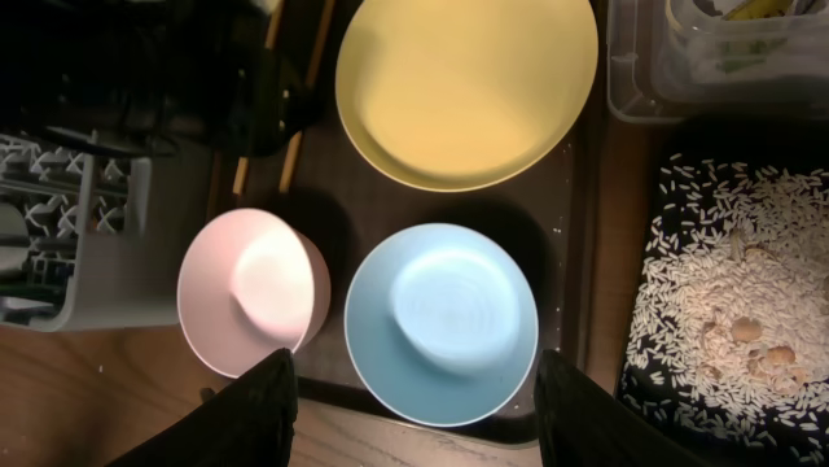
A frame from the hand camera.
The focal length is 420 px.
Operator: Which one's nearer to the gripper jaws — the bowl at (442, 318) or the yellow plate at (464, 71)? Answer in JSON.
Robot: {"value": "bowl"}
